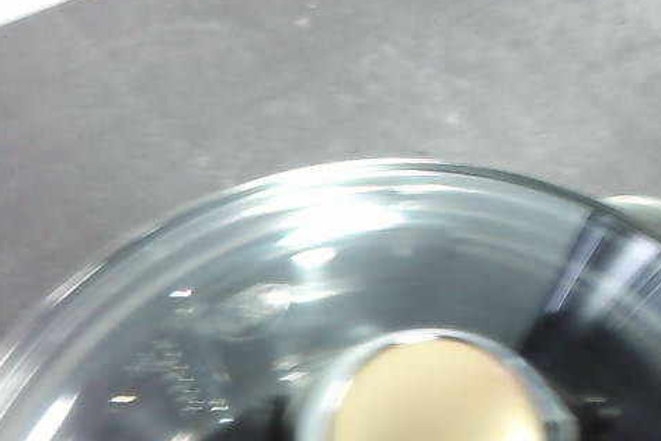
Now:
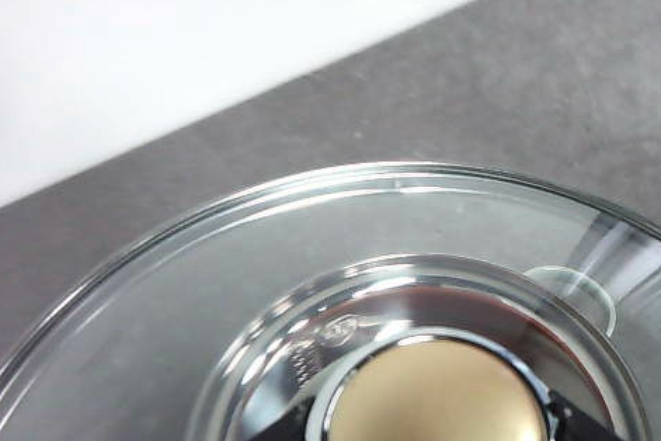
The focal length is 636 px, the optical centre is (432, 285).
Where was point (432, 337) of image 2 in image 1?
moved
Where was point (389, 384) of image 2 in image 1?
moved
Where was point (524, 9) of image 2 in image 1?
out of view
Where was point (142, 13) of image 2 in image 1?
out of view
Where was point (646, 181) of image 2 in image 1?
out of view
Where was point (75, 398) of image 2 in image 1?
out of view
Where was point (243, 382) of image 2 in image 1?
out of view
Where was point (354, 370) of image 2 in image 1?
moved
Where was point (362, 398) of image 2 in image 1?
moved
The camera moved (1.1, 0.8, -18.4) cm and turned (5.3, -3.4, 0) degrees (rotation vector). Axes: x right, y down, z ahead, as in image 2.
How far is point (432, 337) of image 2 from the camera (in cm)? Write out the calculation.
Same point in image 1: it moved, so can't triangulate
Estimated depth ≈ 11.4 cm
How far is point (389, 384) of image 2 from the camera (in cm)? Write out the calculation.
Same point in image 1: it moved, so can't triangulate
Estimated depth ≈ 10.8 cm
